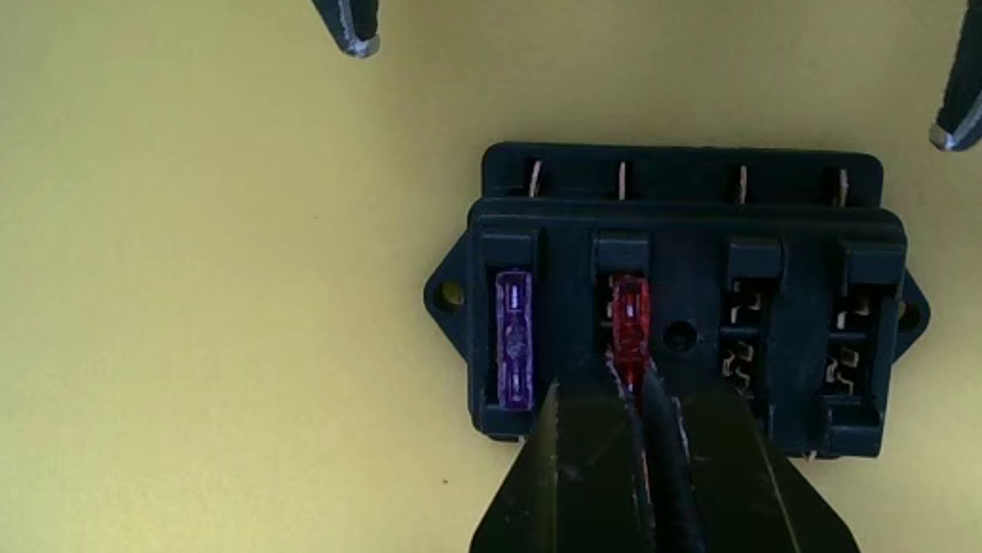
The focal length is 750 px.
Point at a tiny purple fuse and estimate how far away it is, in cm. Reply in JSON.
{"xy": [515, 333], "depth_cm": 10.7}
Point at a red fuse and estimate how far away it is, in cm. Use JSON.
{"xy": [629, 301], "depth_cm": 10.6}
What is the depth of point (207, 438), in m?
0.131
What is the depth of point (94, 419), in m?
0.131
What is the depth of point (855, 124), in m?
0.121
